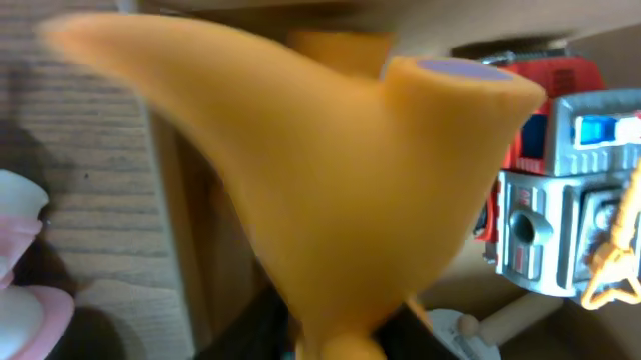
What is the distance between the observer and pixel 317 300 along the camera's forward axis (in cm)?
7.3

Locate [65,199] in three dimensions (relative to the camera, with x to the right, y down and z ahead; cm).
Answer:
(-13.6, 1.0, 17.0)

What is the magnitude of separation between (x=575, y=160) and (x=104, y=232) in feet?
0.72

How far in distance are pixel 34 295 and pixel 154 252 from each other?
0.201 feet

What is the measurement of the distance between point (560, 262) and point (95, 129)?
21.8cm

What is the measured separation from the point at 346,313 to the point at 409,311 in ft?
0.05

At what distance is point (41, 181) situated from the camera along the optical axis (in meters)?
0.17

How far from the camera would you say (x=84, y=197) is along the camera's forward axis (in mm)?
171

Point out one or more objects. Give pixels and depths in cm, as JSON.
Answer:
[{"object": "yellow toy", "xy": [331, 181], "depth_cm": 7.0}, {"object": "car", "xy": [571, 200], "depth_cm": 11.6}]

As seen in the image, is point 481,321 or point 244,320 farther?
point 481,321

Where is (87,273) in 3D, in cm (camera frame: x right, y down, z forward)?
(-13.1, 5.2, 17.9)

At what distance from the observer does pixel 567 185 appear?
117 mm

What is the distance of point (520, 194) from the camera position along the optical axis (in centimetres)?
13.1

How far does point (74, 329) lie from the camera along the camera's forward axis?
18.5 cm

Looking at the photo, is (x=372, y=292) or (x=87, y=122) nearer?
(x=372, y=292)

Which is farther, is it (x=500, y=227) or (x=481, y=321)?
(x=481, y=321)

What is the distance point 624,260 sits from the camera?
0.366 ft

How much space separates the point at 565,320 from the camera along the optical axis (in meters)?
0.18
